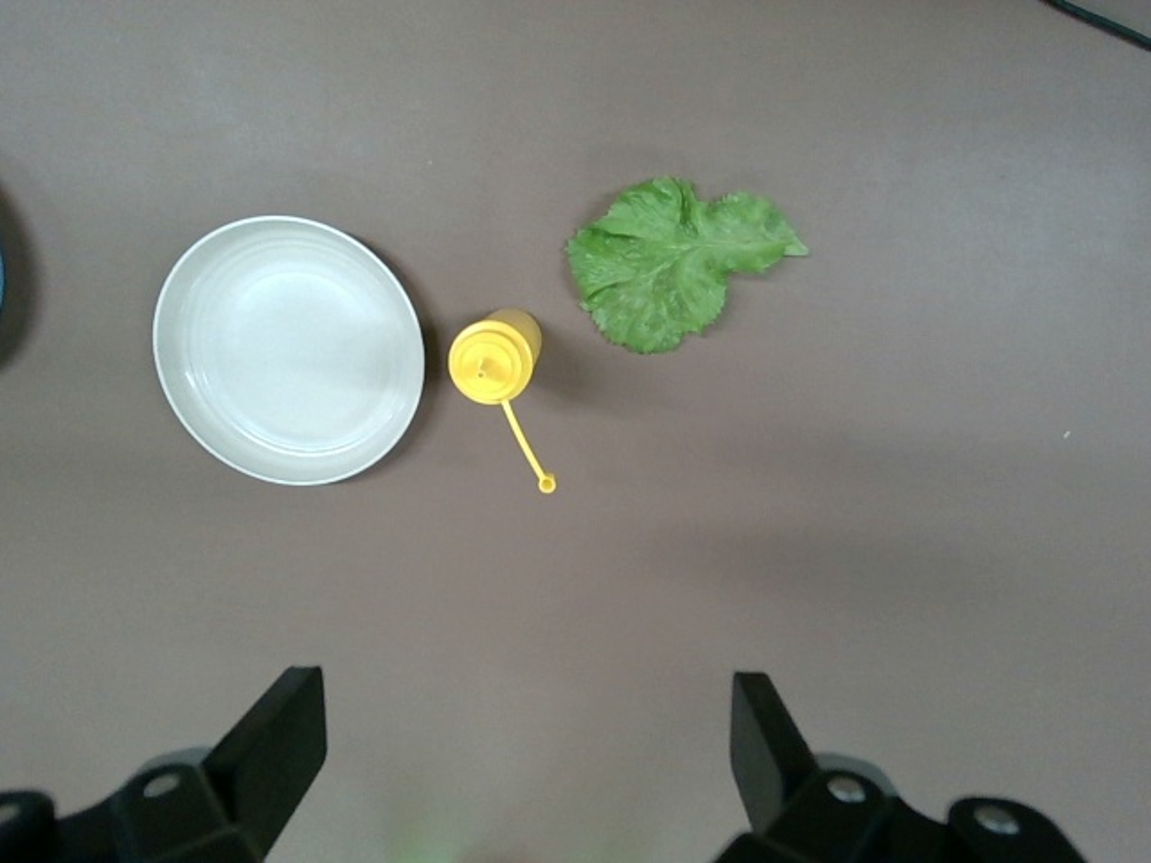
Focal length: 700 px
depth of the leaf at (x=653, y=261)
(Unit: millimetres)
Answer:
507 mm.
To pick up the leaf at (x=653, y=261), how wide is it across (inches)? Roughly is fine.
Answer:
6 in.
